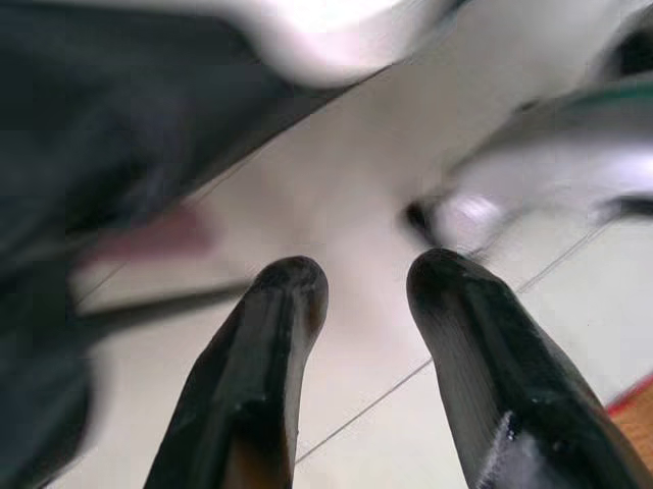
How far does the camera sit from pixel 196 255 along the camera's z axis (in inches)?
31.05

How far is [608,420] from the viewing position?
0.199 ft

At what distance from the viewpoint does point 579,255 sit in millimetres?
624

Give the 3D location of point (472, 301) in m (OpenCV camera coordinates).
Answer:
(0.025, 0.010, 0.072)

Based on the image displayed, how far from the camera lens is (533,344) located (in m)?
0.063

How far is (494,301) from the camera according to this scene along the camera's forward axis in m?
0.071

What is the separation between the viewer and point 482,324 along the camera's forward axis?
6.7 centimetres

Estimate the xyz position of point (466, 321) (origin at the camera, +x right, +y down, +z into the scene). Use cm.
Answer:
(2.4, 1.4, 7.0)

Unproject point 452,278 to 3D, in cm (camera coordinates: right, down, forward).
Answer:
(2.4, 0.7, 7.9)

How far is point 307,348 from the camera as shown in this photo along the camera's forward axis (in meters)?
0.082

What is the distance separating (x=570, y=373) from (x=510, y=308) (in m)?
0.013

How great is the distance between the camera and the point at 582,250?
0.623 m

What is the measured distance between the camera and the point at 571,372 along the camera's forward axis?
62 millimetres
